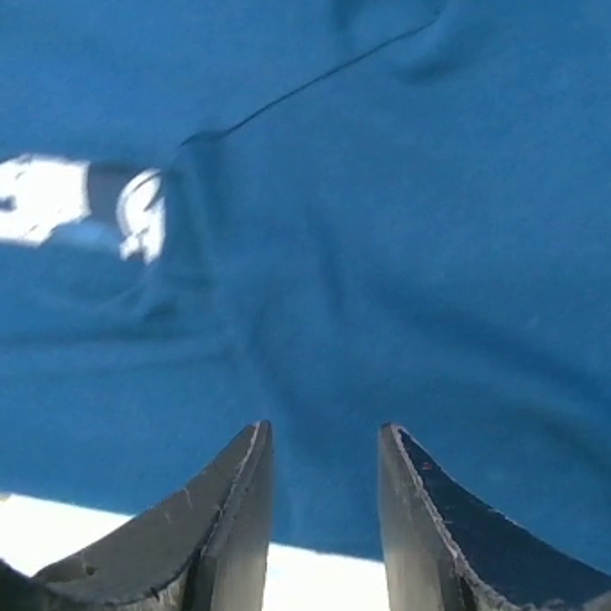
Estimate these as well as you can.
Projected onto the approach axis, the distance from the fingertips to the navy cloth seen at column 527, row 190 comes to 7.8 cm.
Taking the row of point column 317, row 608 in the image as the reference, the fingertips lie above it.
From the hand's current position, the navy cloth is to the right.
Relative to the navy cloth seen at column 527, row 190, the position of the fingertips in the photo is lower.
